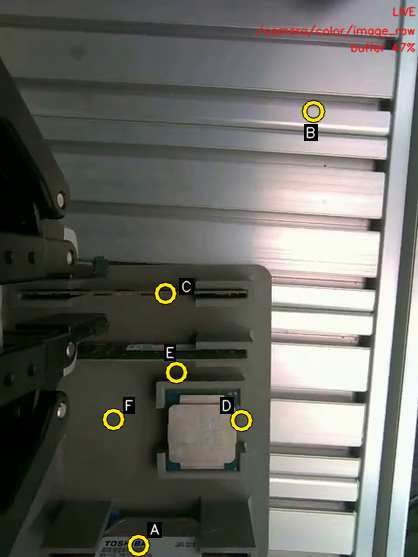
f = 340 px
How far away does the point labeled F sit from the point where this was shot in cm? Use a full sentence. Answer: Looking through the camera, the point labeled F is about 22.9 centimeters away.
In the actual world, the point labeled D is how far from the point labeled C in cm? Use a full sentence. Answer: distance from the point labeled D to the point labeled C is roughly 10.2 centimeters
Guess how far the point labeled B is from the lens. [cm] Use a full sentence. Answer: Seen from the camera, the point labeled B lies at a depth of 22.7 centimeters.
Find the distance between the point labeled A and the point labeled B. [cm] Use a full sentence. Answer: The 3D distance between the point labeled A and the point labeled B comes to 29.5 centimeters.
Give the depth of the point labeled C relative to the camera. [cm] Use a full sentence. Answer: The point labeled C is at a depth of 20.6 centimeters.
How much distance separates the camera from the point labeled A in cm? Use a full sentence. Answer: The point labeled A appears at a camera distance of 20.3 centimeters.
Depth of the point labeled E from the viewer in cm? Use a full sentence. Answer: From the lens, the point labeled E is about 22.6 centimeters away.
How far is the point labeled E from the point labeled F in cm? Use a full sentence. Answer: From the point labeled E to the point labeled F it is 5.4 centimeters.
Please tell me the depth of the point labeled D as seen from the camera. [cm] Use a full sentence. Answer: The point labeled D lies at roughly 22.9 centimeters from the camera.
